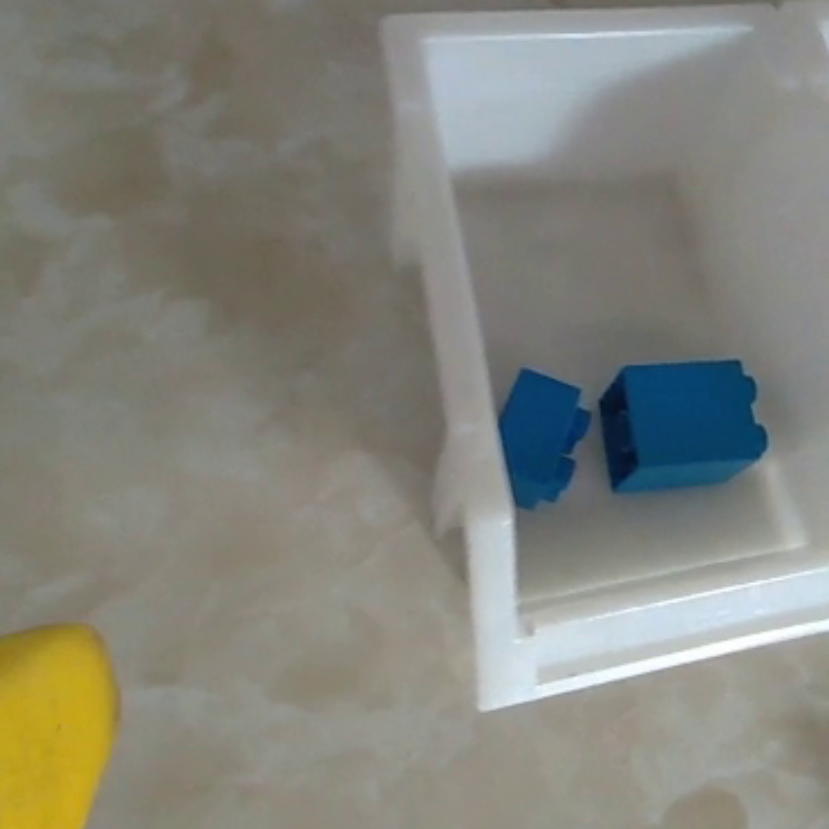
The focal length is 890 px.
Operator: Does the direction the gripper faces take it within 4.2 centimetres of the blue lego at (677, 420)? Yes or no?
Robot: no
Operator: What's the along-axis gap between the gripper tips and the blue lego at (677, 420)? Roughly is fine.
Robot: Estimated 16 centimetres.
